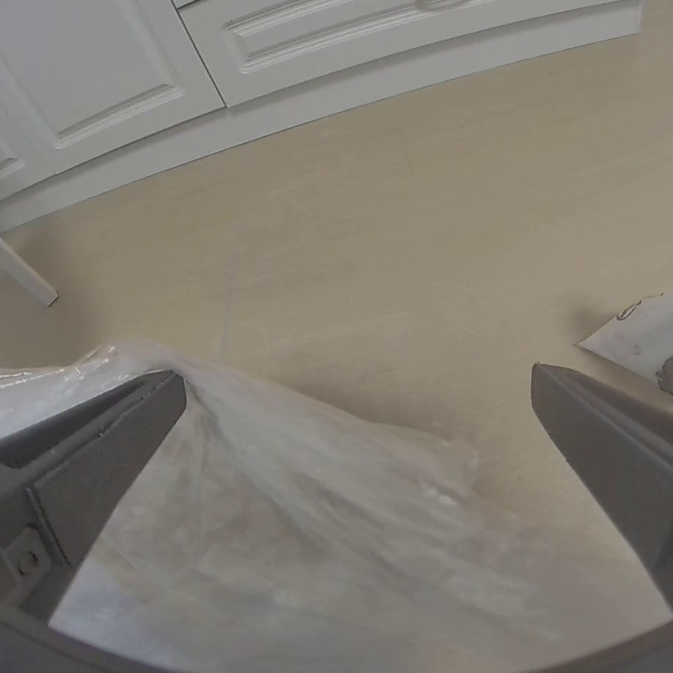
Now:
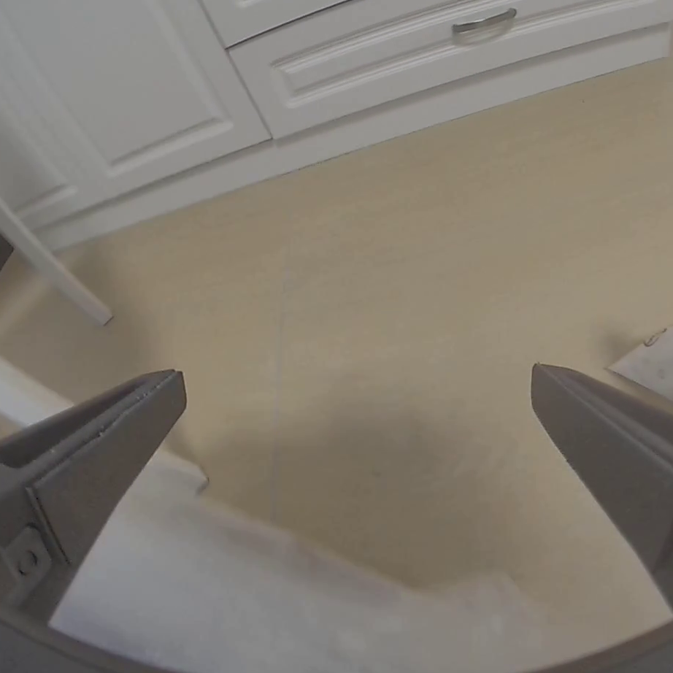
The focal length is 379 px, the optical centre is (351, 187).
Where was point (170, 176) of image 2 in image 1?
[120, 148]
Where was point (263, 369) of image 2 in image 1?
[210, 348]
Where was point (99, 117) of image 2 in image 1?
[45, 85]
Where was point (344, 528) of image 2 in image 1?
[295, 521]
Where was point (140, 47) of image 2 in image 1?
[87, 9]
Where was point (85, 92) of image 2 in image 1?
[30, 58]
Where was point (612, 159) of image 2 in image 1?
[580, 130]
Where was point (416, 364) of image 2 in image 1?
[371, 341]
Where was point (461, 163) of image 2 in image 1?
[423, 133]
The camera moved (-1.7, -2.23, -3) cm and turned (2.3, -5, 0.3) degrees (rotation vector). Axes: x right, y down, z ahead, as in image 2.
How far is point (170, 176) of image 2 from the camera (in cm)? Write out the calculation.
Same point in image 1: (120, 148)
Lens distortion: too large to triangulate
Estimated depth ≈ 70.7 cm
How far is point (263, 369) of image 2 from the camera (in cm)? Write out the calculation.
Same point in image 1: (210, 348)
Lens distortion: too large to triangulate
Estimated depth ≈ 42.0 cm
